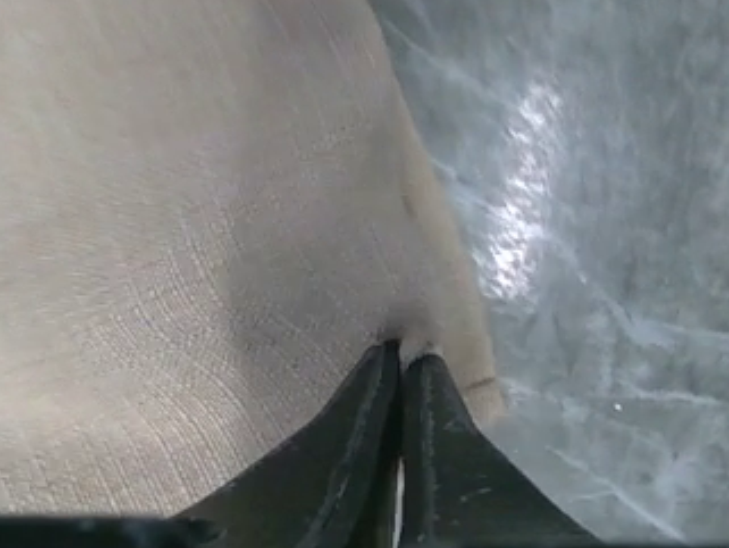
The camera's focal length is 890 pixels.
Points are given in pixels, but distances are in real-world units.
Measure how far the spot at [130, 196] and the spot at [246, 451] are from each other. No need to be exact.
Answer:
Just about 5 cm.
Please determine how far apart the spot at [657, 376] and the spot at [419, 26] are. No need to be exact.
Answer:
Best guess: 8 cm.
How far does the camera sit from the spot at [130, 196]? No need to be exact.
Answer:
Approximately 14 cm.
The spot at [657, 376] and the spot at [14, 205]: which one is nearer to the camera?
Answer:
The spot at [14, 205] is closer.
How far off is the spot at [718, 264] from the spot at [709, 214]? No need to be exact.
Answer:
Straight line: 1 cm.
